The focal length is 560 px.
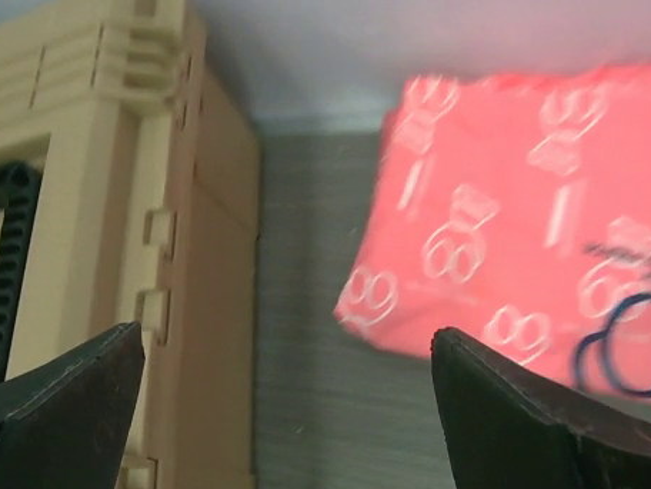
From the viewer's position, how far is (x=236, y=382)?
403mm

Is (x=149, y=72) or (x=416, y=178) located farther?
(x=416, y=178)

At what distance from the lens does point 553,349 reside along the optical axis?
1.202 feet

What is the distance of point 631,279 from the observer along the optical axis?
0.363m

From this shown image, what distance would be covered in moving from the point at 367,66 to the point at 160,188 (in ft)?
0.737

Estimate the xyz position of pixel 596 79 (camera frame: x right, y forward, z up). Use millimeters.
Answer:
(194, 417, 118)

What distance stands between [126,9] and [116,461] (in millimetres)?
294

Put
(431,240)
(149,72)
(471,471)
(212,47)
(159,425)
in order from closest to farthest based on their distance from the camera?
(471,471) < (159,425) < (149,72) < (431,240) < (212,47)

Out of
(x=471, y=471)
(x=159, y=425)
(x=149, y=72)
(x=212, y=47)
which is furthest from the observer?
(x=212, y=47)

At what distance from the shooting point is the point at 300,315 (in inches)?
17.77

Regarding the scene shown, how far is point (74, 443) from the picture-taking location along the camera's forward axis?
10.1 centimetres

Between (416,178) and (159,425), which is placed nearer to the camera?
(159,425)

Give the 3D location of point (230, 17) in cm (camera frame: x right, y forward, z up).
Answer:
(-7.2, 42.8, 17.1)

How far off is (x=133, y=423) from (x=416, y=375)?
217 millimetres

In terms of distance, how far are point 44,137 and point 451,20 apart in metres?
0.282

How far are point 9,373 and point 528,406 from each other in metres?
0.255

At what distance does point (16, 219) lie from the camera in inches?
12.15

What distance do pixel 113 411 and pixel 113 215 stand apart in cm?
19.0

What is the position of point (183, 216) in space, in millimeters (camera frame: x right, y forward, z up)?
(-83, 324, 16)

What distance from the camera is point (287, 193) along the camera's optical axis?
501 mm

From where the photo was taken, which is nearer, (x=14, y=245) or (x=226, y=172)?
(x=14, y=245)

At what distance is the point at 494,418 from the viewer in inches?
4.09

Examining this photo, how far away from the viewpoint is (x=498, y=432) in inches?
3.99
